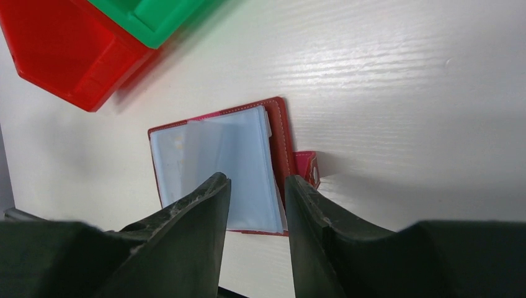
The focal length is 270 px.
If air were blown at the green plastic bin at x=150, y=18 from the outside inward toward the photo's middle, which way would the green plastic bin at x=150, y=18 be pushed, left or right?
Right.
Where, right or left, would the green plastic bin at x=150, y=18 be in a top-bottom flipped copy of the picture?
Left.
